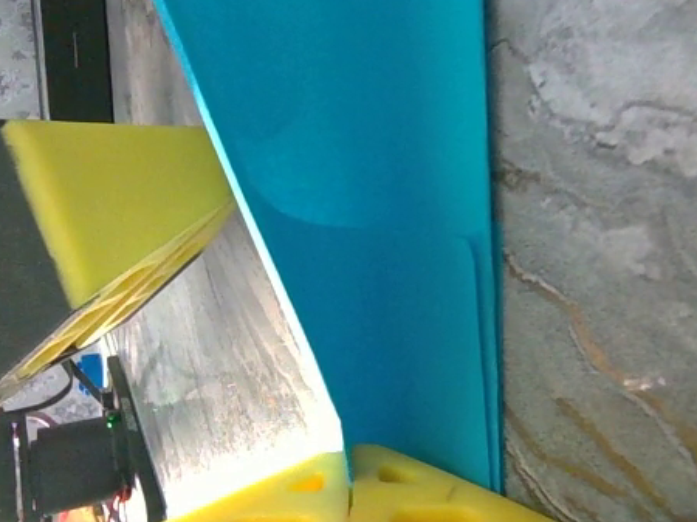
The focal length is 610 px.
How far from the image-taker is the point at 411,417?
3.27 inches

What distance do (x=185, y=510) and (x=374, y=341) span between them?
0.859 feet

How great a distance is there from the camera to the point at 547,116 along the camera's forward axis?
2.68 inches

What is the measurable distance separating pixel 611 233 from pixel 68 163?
0.293 ft

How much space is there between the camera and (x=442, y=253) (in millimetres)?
78

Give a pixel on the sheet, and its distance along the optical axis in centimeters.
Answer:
(357, 110), 7.8 centimeters

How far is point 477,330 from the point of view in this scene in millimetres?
77

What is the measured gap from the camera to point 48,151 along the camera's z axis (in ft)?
0.342

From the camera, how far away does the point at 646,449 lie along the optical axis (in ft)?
0.199

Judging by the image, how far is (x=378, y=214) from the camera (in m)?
0.080

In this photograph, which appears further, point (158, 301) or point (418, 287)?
point (158, 301)

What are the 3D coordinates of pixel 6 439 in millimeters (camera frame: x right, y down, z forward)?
(-233, 122, 410)

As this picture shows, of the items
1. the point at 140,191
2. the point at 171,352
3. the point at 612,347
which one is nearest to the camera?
the point at 612,347

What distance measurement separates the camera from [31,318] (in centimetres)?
10.8

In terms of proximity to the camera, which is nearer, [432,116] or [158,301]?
[432,116]

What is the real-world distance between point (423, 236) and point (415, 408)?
0.077 ft

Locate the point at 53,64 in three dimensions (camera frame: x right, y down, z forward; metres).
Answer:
(-0.195, -0.130, 0.394)
